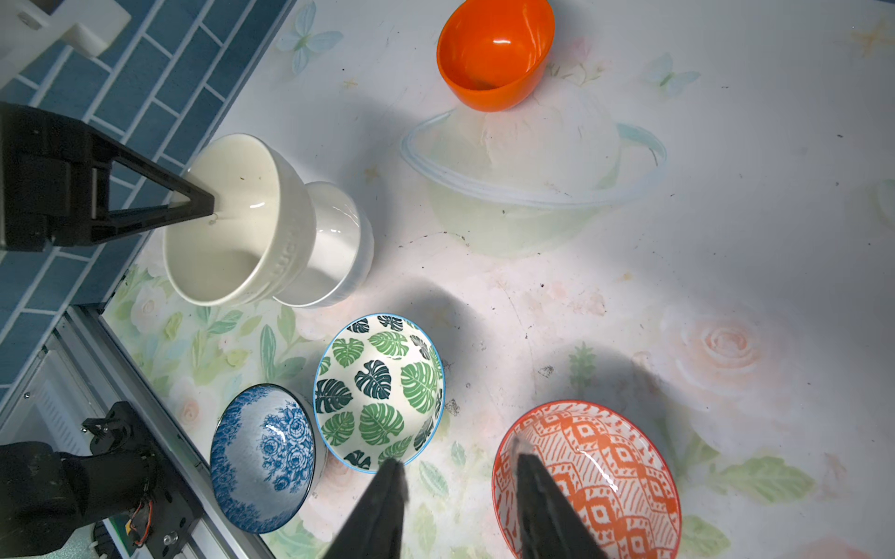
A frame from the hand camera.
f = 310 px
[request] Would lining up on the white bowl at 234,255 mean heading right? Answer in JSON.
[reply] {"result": false}
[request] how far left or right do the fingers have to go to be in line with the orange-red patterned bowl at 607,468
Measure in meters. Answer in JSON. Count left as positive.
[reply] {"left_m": -0.121}
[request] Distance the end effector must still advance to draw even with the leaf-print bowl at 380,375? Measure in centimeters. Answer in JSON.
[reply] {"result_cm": 18.1}
